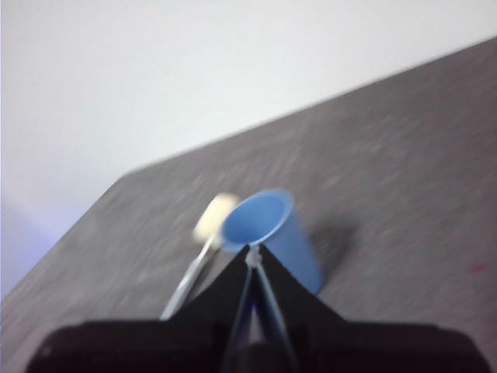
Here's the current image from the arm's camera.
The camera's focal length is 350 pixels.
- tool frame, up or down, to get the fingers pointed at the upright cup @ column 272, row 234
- Down.
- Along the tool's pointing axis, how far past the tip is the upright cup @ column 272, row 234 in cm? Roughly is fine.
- Around 16 cm.
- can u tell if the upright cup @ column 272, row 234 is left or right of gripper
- Right.
